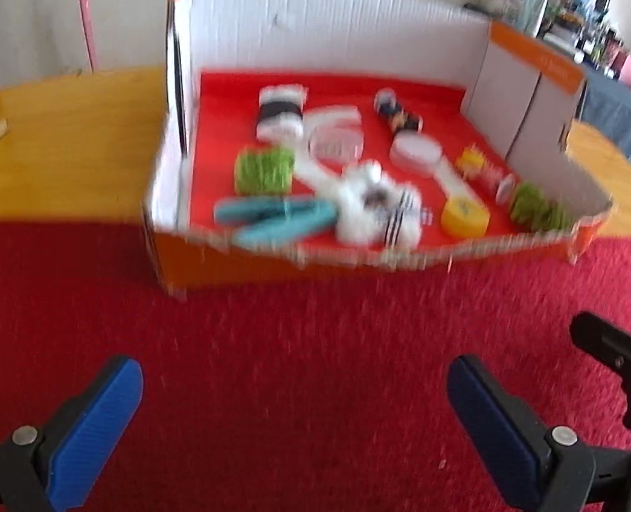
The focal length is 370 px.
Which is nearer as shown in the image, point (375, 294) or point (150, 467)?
point (150, 467)

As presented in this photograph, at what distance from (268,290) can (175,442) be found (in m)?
0.083

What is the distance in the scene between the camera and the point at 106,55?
41.36 inches

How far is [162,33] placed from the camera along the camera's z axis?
40.84 inches

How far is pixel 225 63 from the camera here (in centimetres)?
27.1

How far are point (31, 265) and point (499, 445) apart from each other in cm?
22.3

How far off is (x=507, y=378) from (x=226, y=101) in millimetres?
289

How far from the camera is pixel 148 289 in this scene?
165mm

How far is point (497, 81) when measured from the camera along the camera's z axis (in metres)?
0.292

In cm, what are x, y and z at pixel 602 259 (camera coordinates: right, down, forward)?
(23.3, 0.3, 23.3)

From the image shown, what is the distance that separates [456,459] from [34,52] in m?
1.662

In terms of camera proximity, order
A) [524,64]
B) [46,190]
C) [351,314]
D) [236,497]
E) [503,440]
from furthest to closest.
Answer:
[524,64] > [46,190] > [351,314] > [236,497] > [503,440]

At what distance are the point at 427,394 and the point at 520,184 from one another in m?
0.157

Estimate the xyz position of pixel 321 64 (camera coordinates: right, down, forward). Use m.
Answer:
(0.007, -0.167, 0.293)

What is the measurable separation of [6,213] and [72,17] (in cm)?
128.3

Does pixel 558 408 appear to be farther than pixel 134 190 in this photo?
No

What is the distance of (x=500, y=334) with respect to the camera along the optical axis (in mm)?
176

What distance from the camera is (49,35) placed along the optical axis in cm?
93.6

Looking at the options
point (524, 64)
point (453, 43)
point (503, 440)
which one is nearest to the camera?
point (503, 440)

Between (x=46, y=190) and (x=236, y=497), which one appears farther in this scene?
(x=46, y=190)

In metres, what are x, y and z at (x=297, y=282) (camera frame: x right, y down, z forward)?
(-0.009, 0.013, 0.180)

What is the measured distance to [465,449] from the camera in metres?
0.135

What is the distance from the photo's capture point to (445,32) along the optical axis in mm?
282
